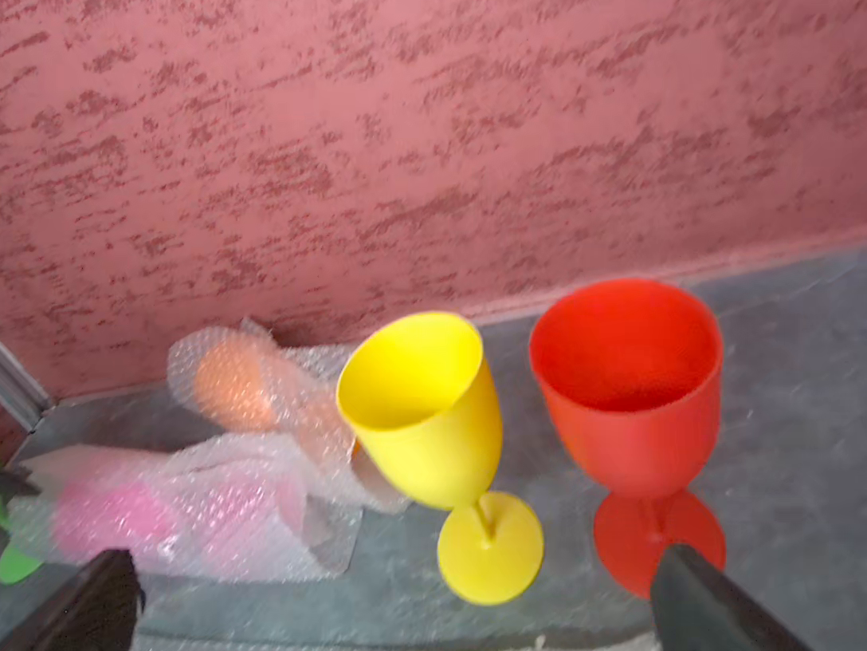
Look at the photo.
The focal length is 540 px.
<question>Locate the red goblet and estimate the distance from the camera (inches).</question>
<answer>[624, 382], 12.0 inches</answer>
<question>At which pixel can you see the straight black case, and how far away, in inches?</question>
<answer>No straight black case in this image.</answer>
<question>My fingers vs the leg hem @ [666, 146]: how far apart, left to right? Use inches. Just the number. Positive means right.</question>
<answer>No leg hem visible.</answer>
